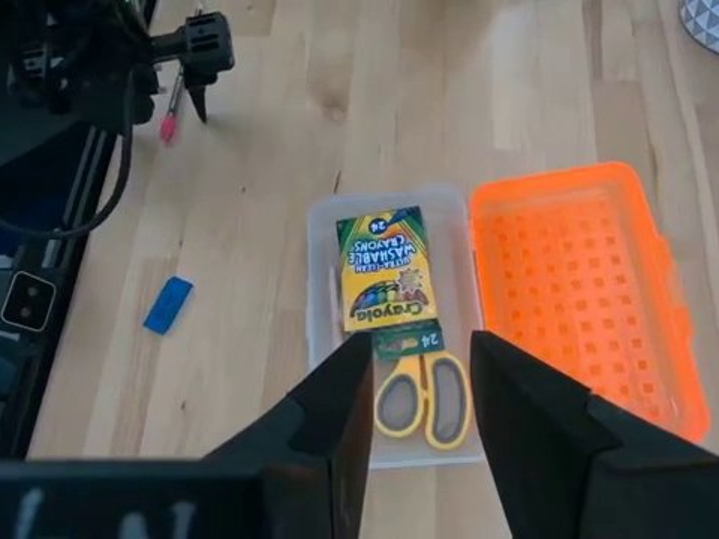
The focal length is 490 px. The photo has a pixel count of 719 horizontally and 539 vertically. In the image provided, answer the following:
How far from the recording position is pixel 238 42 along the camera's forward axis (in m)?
0.524

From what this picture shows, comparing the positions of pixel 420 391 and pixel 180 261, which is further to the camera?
pixel 180 261

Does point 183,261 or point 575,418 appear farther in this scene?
point 183,261

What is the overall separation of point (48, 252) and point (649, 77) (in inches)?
23.24

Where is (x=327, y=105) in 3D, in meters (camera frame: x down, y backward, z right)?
(-0.163, -0.484, -0.032)

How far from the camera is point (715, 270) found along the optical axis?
0.390m

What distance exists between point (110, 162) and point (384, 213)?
0.297 metres

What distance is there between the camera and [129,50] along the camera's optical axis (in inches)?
14.38

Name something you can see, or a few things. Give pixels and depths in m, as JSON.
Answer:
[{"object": "yellow-green crayon box", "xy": [385, 270], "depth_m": 0.377}, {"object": "yellow-handled scissors", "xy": [421, 393], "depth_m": 0.371}]

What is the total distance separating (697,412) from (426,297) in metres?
0.199

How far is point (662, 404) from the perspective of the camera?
34.3cm

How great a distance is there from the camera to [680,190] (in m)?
0.416

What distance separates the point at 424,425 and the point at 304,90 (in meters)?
0.342

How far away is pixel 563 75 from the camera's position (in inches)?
18.44

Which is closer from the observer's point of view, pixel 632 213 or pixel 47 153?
pixel 632 213

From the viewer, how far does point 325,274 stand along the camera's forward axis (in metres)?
0.413

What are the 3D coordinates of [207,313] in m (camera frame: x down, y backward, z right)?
(0.038, -0.423, -0.131)

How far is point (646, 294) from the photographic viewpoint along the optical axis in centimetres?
36.5
